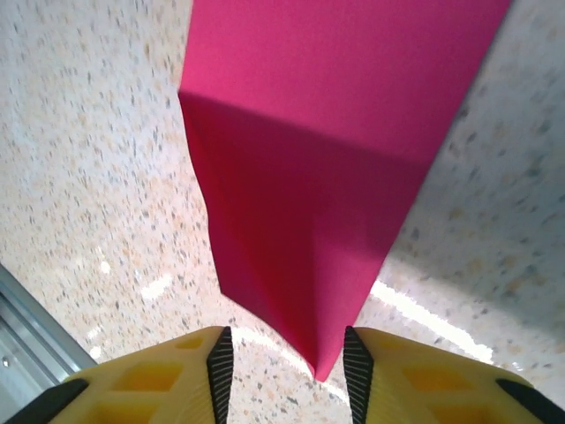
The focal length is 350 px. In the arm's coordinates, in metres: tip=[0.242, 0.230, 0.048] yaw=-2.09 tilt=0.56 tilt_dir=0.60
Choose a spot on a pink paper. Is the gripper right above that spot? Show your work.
Pink paper: pixel (320, 105)
Spot straight below the gripper: (344, 285)
Error right in the image ≈ -0.009 m
Error up in the image ≈ 0.064 m
Image right, in the arm's axes = (cos(yaw), sin(yaw)) = (cos(-2.09), sin(-2.09)) = (-0.496, -0.868)
Image up, in the arm's axes = (-sin(yaw), cos(yaw)) = (0.868, -0.496)
Move = error right · image right + error up · image up = -0.009 · (-0.496, -0.868) + 0.064 · (0.868, -0.496) = (0.060, -0.024) m
Goal = tip + move = (0.242, 0.230) + (0.060, -0.024) = (0.302, 0.206) m
Distance to move = √(0.060² + (-0.024)²) = 0.065 m
Lined up (within 0.02 m)? 0.065 ≥ 0.02, so no
